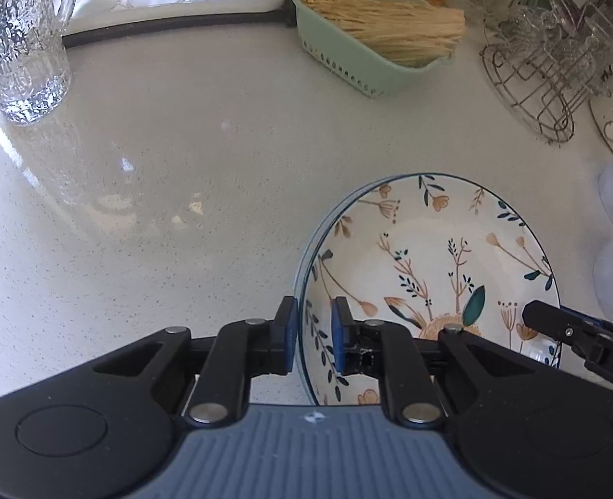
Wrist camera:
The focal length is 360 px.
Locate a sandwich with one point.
Not in view.
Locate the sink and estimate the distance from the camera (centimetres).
No sink in view.
